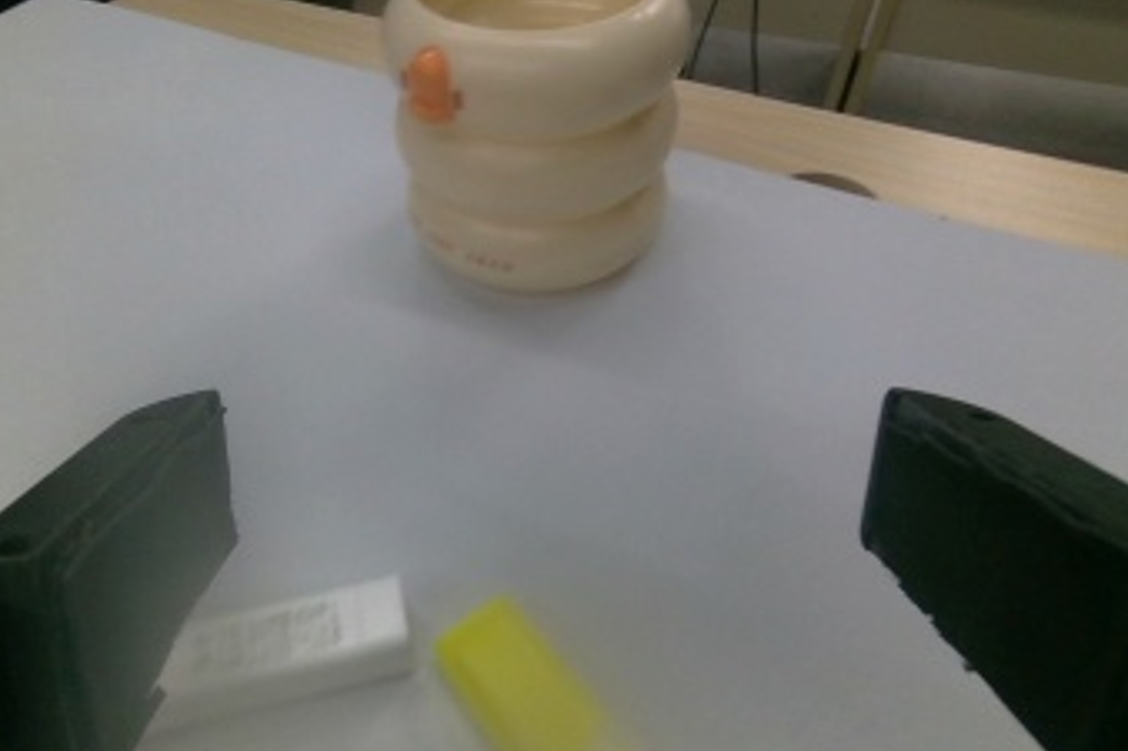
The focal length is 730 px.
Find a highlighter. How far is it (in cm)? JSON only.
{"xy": [535, 682], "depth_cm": 16.9}
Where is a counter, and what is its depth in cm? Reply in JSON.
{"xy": [28, 208], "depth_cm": 34.2}
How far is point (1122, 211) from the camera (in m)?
0.32
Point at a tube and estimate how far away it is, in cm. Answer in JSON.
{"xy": [292, 639], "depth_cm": 17.3}
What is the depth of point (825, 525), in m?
0.21
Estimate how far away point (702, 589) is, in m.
0.20
